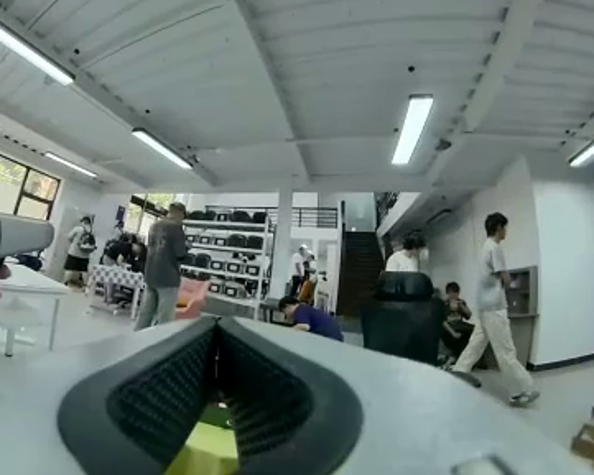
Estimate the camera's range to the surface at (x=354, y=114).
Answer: Roughly 254.9 cm.
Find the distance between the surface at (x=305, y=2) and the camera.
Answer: Roughly 127.3 cm.
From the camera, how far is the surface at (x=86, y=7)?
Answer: Roughly 92.2 cm.
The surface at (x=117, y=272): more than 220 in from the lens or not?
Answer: No.
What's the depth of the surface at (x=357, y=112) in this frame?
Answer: Roughly 252.1 cm.
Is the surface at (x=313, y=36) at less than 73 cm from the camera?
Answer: No.
